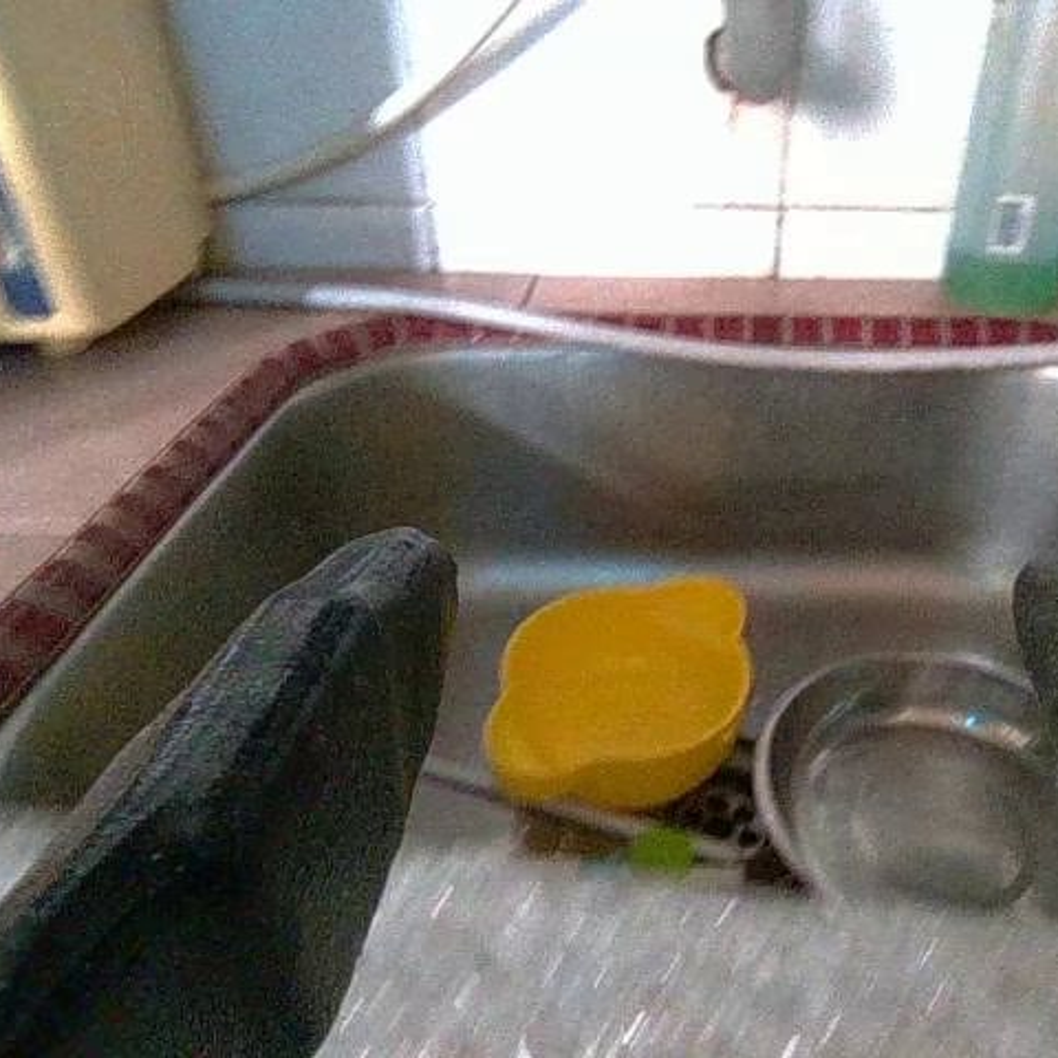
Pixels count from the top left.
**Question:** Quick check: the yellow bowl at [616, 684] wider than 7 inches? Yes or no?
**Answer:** no

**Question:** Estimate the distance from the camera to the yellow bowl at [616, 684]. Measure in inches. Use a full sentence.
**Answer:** The camera sees the yellow bowl at [616, 684] at a depth of 14.0 inches.

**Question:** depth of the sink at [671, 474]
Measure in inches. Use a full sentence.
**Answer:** The distance from the camera to the sink at [671, 474] comes out to 17.3 inches.

